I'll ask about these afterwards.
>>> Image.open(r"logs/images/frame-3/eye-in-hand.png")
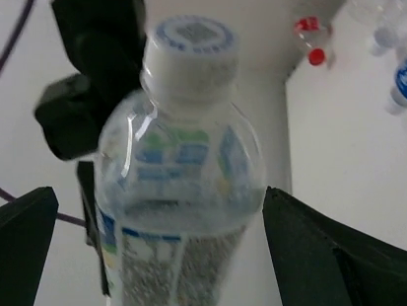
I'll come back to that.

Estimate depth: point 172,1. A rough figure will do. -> The photo places point 172,1 at a depth of 82 cm.
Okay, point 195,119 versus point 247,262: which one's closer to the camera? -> Between point 195,119 and point 247,262, the lens is nearest to point 195,119.
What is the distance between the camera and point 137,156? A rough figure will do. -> The z-distance from the camera to point 137,156 is 13 cm.
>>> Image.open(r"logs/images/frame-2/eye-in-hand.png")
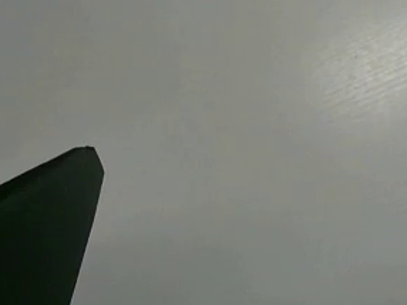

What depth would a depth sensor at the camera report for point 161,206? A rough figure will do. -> In camera coordinates, point 161,206 has a depth of 44 cm.
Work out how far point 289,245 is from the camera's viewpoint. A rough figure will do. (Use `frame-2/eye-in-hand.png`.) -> The distance from the camera to point 289,245 comes out to 42 cm.
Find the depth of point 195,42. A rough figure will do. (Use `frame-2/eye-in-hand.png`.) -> The z-distance from the camera to point 195,42 is 43 cm.
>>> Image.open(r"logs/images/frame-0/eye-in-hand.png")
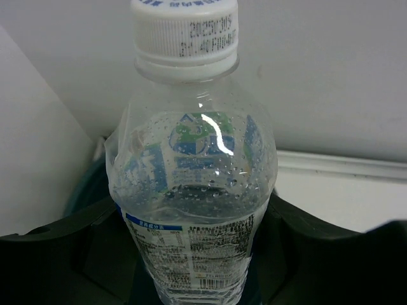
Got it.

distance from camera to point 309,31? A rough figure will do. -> The distance from the camera to point 309,31 is 32 cm.
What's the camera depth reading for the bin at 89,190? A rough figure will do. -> The distance from the camera to the bin at 89,190 is 27 cm.
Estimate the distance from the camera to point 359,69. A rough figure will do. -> The photo places point 359,69 at a depth of 37 cm.
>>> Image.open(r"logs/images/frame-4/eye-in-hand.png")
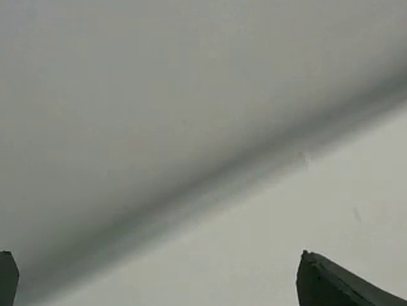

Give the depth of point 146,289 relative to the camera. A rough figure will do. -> Point 146,289 lies at roughly 66 cm from the camera.
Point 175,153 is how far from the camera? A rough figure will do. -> The distance from the camera to point 175,153 comes out to 75 cm.
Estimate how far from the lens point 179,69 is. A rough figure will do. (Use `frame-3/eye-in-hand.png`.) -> Point 179,69 sits 11 cm from the camera.
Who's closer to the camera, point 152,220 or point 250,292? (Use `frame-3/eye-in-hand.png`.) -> Checking point 152,220 against point 250,292, the one with less depth is point 152,220.
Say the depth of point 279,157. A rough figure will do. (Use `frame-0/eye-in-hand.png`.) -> Point 279,157 lies at roughly 58 cm from the camera.
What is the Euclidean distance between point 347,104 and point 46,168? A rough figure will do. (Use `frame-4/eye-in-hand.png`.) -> In the real scene, point 347,104 and point 46,168 are separated by 52 cm, point to point.
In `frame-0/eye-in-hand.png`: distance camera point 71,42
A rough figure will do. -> Measured from the camera, point 71,42 is 37 cm away.
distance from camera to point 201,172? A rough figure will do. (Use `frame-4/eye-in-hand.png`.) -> The camera is separated from point 201,172 by 80 cm.
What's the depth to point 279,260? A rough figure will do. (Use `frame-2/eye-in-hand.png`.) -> Relative to the camera, point 279,260 sits at a depth of 43 cm.
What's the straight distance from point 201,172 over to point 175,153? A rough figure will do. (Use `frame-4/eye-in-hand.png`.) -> The distance from point 201,172 to point 175,153 is 7 cm.
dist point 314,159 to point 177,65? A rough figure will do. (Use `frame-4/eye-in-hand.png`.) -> A string stretched from point 314,159 to point 177,65 would measure 27 cm.
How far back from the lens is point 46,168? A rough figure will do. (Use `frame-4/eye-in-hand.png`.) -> Seen from the camera, point 46,168 lies at a depth of 64 cm.
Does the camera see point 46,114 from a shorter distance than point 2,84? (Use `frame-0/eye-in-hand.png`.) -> no
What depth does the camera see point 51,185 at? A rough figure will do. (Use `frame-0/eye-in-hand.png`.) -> Point 51,185 is at a depth of 49 cm.
